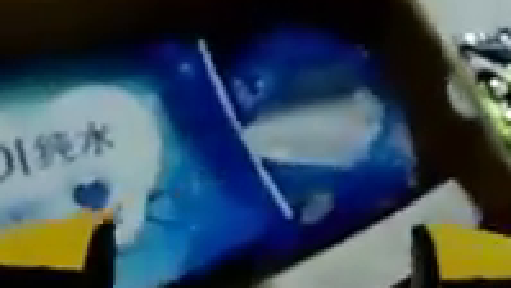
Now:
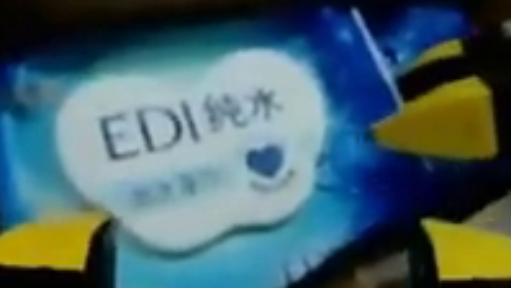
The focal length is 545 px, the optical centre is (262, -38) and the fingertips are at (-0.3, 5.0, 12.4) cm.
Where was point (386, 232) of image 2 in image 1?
[229, 265]
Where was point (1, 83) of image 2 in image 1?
out of view
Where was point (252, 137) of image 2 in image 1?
[81, 172]
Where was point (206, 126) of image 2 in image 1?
[37, 161]
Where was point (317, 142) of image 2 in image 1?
[150, 176]
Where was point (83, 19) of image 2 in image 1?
out of view
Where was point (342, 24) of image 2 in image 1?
[185, 57]
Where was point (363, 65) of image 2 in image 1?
[205, 98]
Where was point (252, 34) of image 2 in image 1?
[92, 72]
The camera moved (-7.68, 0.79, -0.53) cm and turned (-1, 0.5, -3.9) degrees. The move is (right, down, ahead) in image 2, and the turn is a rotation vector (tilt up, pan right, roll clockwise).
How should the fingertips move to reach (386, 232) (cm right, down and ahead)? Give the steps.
In image 1: (229, 265)
Lens distortion: too large to triangulate
Estimated depth ≈ 20.9 cm
Right of the camera ≈ 5.3 cm
Down from the camera ≈ 11.5 cm
Offset = (right, down, depth) − fingertips = (5.3, 11.5, 20.9) − (-0.3, 5.0, 12.4) = (5.6, 6.5, 8.5) cm
Between the fingers? no
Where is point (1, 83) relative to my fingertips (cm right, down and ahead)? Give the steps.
In image 1: out of view, so can't triangulate
Estimated depth ≈ 18.5 cm
Right of the camera ≈ -9.8 cm
Down from the camera ≈ 4.5 cm
Offset = (right, down, depth) − fingertips = (-9.8, 4.5, 18.5) − (-0.3, 5.0, 12.4) = (-9.5, -0.5, 6.1) cm
Between the fingers? no
